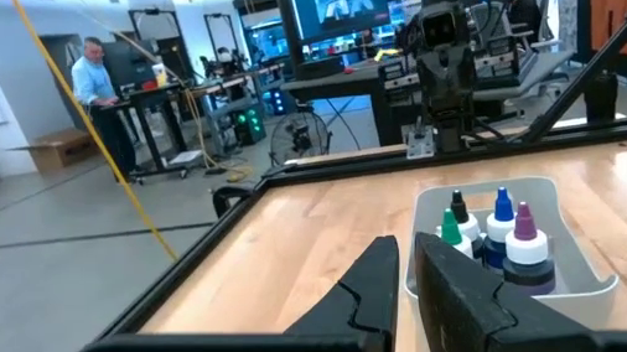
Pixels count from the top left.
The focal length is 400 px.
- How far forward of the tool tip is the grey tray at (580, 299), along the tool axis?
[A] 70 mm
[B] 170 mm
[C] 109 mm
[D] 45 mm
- C
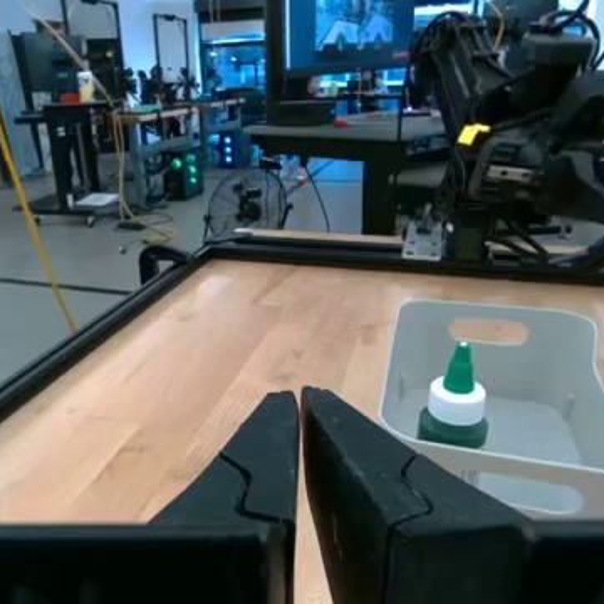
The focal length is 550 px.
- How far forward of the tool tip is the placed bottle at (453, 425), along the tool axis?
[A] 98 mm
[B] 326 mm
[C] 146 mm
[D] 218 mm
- C
